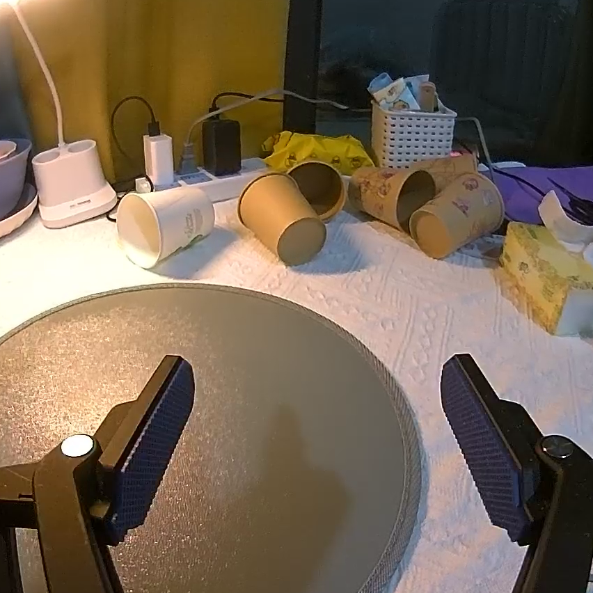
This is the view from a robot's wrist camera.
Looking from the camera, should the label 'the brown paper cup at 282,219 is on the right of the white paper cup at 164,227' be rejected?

no

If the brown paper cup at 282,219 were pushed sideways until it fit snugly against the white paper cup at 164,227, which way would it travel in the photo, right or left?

left

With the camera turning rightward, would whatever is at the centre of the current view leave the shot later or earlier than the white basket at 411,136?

earlier

